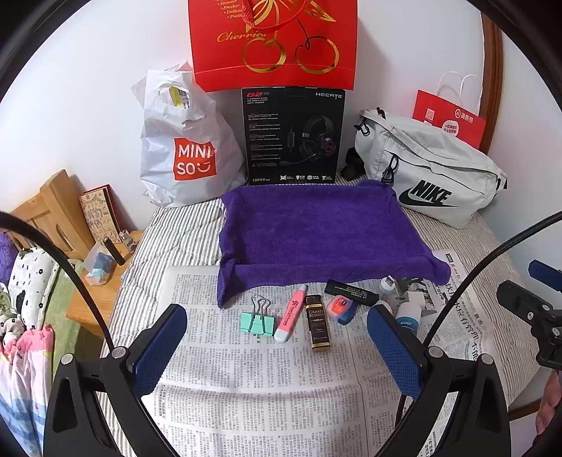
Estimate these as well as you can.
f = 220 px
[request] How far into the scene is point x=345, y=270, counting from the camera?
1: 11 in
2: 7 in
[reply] 1: 11 in
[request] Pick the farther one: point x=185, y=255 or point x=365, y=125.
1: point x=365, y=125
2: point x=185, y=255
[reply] 1: point x=365, y=125
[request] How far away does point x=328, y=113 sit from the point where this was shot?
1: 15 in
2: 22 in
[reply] 1: 15 in
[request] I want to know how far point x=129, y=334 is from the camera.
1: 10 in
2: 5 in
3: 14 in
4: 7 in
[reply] 1: 10 in
